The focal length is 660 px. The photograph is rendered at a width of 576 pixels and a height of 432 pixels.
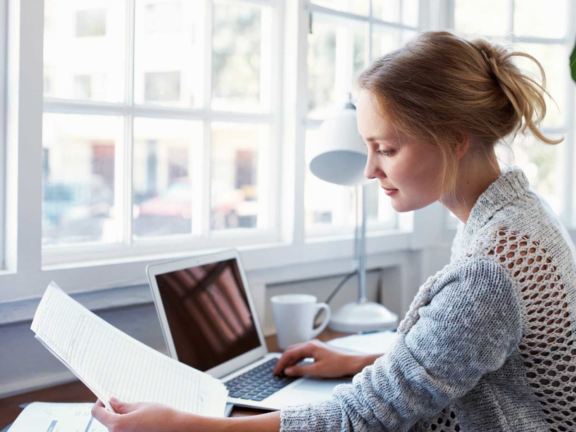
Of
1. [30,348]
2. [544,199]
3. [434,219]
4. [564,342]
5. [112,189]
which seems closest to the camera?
[564,342]

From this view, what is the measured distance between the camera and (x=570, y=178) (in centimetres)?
260

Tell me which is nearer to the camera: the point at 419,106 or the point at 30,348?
the point at 419,106

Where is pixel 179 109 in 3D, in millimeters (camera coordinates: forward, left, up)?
(1787, 290, 285)

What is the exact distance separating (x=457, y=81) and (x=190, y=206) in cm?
104

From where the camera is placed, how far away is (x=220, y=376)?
4.72 ft

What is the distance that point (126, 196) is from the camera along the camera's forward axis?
66.8 inches

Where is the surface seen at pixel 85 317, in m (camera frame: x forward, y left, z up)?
(1.15, 0.35, -0.17)

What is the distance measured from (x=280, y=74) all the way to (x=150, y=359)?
1060 mm

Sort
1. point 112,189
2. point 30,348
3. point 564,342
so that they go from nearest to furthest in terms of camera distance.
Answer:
point 564,342 → point 30,348 → point 112,189

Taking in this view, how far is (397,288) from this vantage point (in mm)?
2340

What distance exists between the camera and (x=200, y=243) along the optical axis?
1873 millimetres

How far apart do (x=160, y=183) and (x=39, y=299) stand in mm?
528

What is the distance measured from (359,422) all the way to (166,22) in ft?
4.16

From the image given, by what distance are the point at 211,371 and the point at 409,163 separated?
64 cm

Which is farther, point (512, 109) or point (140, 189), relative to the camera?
point (140, 189)

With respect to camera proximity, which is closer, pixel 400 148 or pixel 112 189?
pixel 400 148

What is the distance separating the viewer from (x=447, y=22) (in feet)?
7.86

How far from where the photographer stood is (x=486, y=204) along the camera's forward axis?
109 cm

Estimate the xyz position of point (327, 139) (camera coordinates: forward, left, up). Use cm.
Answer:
(155, -9, 18)

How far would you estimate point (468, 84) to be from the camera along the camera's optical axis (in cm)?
105

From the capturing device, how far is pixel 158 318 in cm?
163

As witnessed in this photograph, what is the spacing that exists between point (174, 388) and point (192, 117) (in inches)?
34.0
